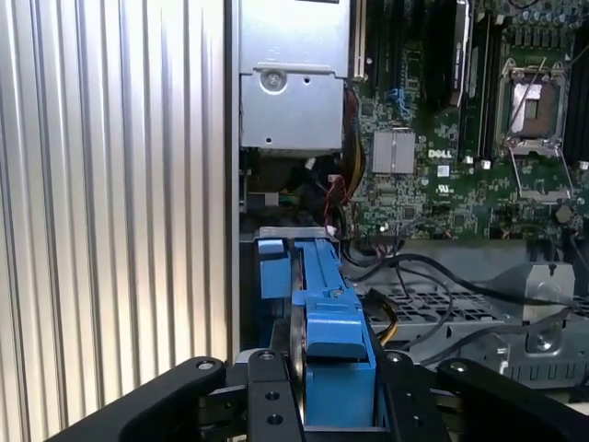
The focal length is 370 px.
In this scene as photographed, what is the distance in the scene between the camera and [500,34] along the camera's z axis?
0.369 m

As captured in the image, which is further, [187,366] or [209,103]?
[209,103]

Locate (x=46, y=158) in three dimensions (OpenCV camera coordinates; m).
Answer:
(-0.253, -0.068, 0.366)

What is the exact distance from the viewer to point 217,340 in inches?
16.19

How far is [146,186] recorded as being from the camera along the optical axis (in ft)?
1.255

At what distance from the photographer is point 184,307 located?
403 millimetres

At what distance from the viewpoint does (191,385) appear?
97 mm

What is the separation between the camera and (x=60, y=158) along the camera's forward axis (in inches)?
14.47

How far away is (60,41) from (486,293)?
0.493 metres

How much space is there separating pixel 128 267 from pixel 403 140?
321 millimetres

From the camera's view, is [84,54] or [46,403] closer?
[84,54]

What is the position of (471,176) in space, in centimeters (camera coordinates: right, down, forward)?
(19.3, -5.4, 39.7)

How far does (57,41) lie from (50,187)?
14.3 cm

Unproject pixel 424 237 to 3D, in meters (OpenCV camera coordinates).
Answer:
(0.143, 0.013, 0.401)

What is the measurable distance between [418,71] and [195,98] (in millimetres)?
233

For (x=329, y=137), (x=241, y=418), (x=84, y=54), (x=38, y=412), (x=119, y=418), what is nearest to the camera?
(x=119, y=418)

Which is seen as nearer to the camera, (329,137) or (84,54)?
(329,137)

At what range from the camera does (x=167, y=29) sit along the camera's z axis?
36.6cm

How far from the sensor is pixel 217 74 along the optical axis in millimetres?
377

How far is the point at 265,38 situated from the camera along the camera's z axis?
215mm

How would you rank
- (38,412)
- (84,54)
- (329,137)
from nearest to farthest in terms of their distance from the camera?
(329,137)
(84,54)
(38,412)

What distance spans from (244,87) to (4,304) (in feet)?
1.187

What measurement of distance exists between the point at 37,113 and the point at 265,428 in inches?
16.07
